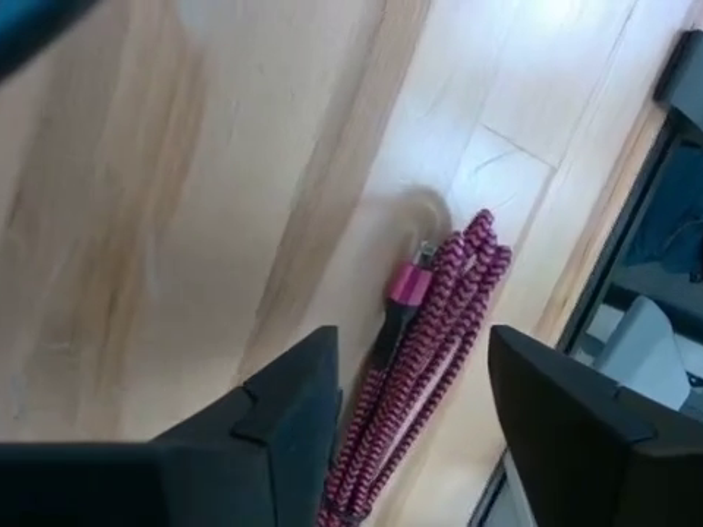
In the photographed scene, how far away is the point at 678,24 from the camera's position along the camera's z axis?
17.1 cm

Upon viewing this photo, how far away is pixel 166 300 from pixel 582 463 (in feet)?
0.276

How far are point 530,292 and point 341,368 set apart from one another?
0.088 m

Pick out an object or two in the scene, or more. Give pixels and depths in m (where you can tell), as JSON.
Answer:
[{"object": "black frame rail", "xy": [623, 237], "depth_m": 0.202}, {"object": "magenta braided USB cable", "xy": [437, 316]}]

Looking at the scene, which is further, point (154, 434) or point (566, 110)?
point (566, 110)

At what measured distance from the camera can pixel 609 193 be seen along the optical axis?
187 mm

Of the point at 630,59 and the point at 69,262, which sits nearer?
the point at 69,262

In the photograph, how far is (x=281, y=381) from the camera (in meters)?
0.078

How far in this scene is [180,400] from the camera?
0.115 metres

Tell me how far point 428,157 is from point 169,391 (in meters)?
0.088

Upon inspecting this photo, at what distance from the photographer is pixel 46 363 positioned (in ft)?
0.309

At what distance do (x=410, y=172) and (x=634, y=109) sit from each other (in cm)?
11.0

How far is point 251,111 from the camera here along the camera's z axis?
0.097 m

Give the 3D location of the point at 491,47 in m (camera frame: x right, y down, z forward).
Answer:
(0.038, -0.058, 0.125)

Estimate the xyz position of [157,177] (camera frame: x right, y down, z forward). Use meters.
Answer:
(-0.037, -0.016, 0.092)

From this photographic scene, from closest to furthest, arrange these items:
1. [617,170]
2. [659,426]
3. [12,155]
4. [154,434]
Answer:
[659,426]
[12,155]
[154,434]
[617,170]

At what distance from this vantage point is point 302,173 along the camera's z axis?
0.109 metres

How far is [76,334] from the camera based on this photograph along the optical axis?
0.096 metres
